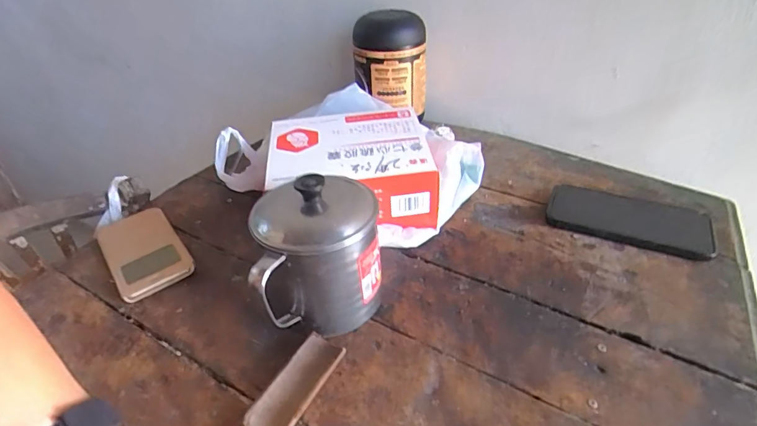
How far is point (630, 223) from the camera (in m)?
0.48
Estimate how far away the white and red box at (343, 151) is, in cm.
52.9
